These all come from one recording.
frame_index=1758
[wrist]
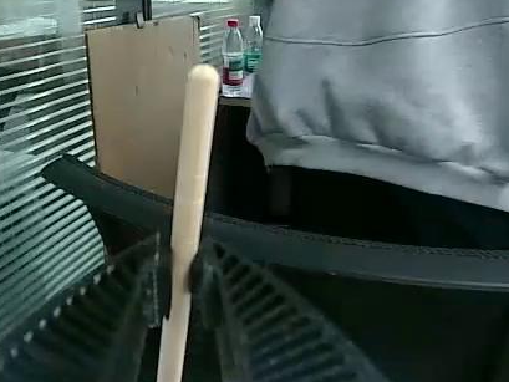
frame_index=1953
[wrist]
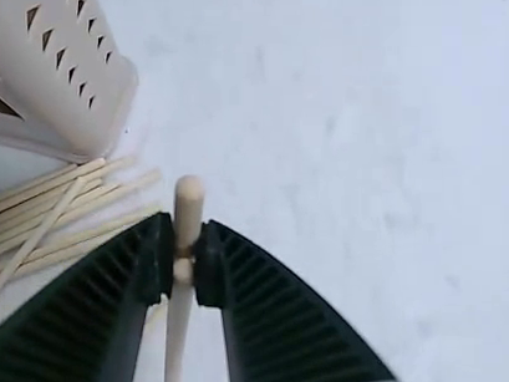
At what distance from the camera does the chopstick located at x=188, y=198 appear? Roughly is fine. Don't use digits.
Thirteen centimetres

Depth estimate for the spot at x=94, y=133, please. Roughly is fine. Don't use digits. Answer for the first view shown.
One hundred ten centimetres

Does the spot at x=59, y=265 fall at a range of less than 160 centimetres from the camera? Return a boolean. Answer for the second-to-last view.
True

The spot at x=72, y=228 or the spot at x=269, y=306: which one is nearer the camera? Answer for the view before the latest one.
The spot at x=269, y=306

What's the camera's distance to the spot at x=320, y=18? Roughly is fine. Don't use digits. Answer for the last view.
Thirty-five centimetres

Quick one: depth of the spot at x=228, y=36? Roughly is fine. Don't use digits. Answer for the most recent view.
Thirty-five centimetres

